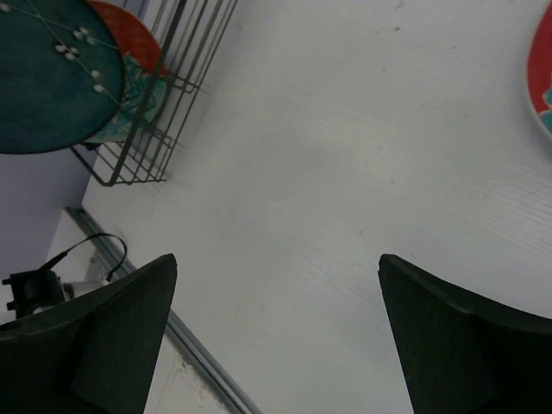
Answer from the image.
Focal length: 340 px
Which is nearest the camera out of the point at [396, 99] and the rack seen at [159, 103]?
the point at [396, 99]
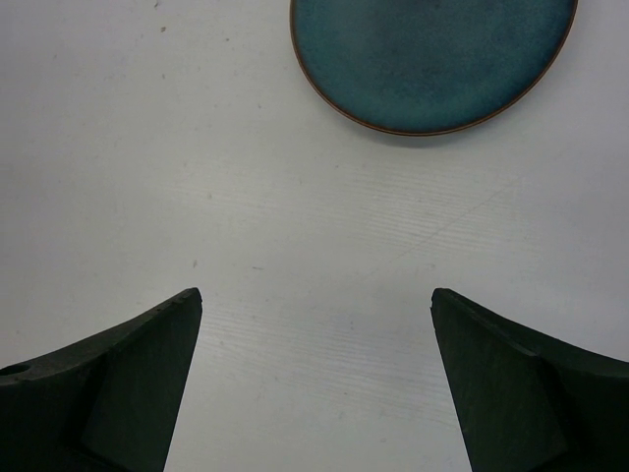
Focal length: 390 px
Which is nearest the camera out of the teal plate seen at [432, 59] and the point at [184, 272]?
the teal plate seen at [432, 59]
